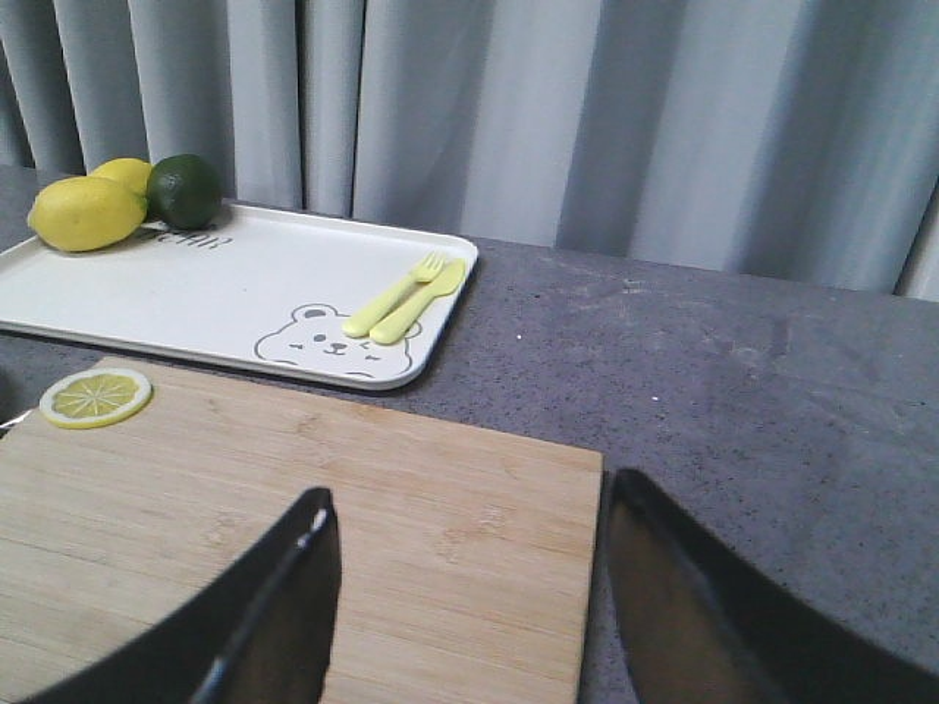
Question: in the image, relative to the slice, is the cutting board near (x=467, y=524) left or right?
(1) right (2) left
Answer: 1

Question: With respect to the picture, does the cutting board near (x=467, y=524) head down or up to reach the slice?
(1) up (2) down
Answer: 1

